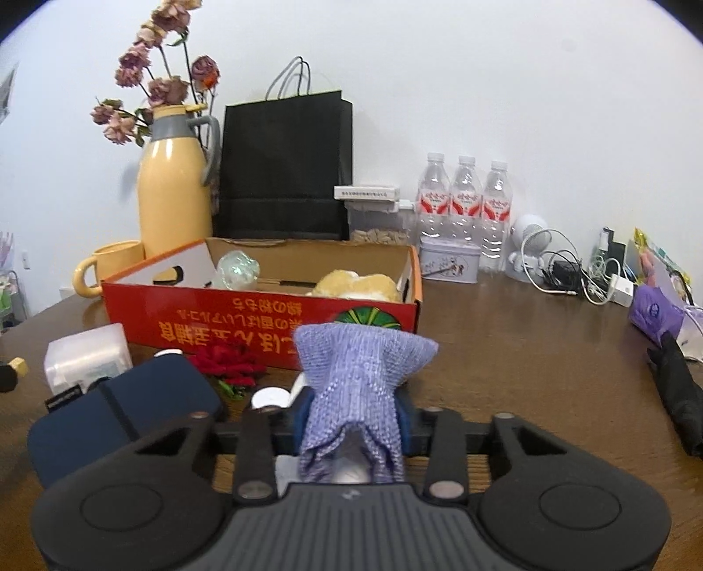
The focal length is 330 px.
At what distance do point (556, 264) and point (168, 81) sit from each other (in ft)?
2.765

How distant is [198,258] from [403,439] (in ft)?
1.517

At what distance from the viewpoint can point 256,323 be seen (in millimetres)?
261

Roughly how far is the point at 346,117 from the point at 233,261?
35.5cm

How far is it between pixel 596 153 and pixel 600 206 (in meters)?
0.123

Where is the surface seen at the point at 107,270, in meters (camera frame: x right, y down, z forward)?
(-0.399, -0.075, 0.421)

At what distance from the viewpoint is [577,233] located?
0.579 meters

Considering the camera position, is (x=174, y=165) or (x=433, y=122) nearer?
(x=174, y=165)

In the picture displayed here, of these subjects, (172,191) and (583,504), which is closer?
(583,504)

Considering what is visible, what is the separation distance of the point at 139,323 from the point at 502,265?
2.096 ft

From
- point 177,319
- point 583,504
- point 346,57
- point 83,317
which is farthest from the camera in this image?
point 346,57

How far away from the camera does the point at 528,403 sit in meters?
0.238

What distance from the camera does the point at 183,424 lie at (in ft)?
0.265

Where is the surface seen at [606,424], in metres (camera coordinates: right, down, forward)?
(0.214, 0.091, 0.203)

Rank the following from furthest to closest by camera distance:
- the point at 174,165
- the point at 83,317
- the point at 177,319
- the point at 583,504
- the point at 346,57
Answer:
the point at 346,57 > the point at 174,165 > the point at 83,317 > the point at 177,319 > the point at 583,504

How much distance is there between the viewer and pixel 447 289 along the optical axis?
0.506 meters

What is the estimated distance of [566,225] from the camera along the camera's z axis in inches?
22.87

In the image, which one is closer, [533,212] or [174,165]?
[174,165]

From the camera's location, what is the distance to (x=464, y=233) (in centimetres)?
59.1

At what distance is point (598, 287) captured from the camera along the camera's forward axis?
0.504 metres

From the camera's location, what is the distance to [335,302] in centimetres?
24.3

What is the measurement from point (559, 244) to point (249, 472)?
721 mm

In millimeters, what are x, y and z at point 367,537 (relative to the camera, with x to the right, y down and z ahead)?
(3, 36, 44)
